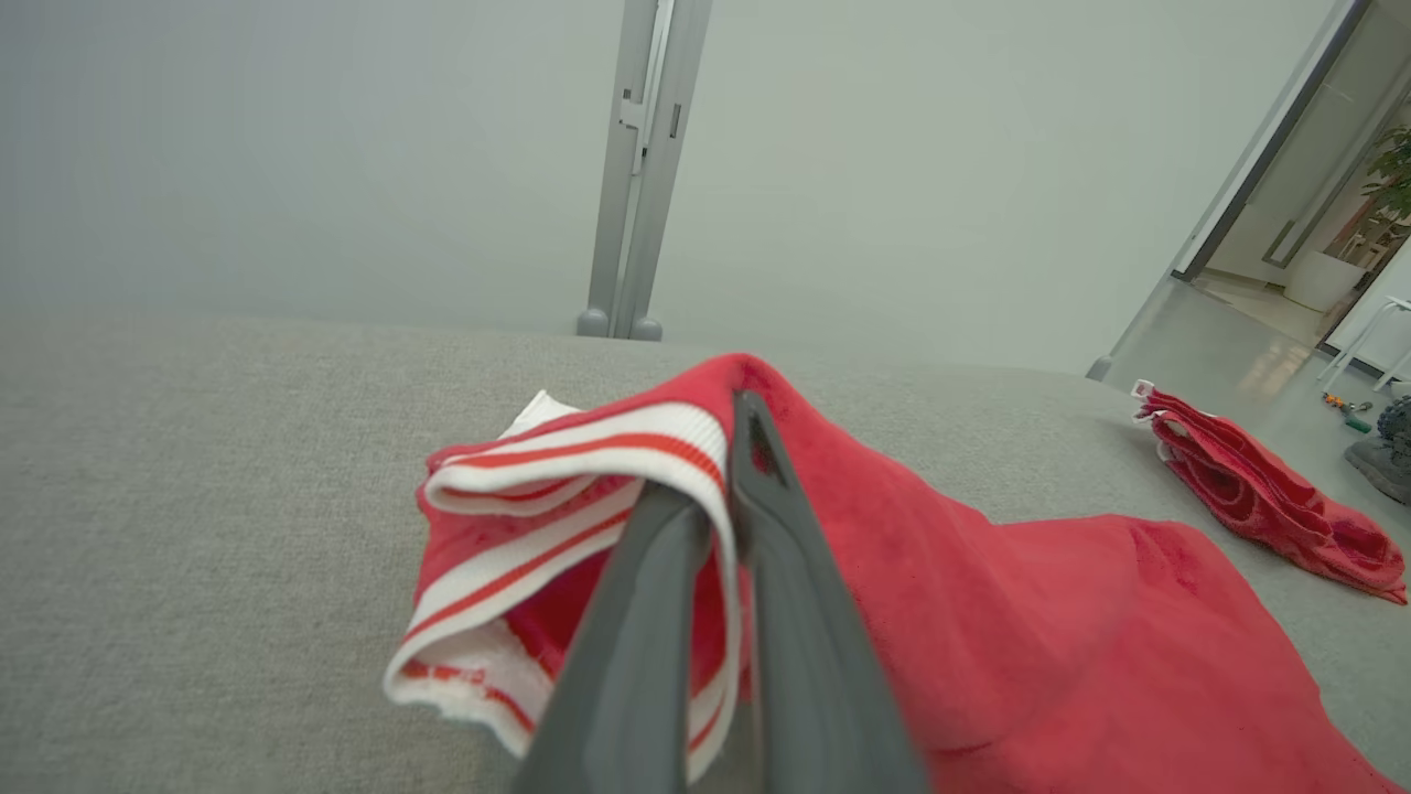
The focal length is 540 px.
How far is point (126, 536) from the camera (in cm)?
18.2
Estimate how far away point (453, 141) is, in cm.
55.3
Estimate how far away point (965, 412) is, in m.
0.41
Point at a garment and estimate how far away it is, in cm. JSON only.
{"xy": [1266, 503], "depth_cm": 33.8}
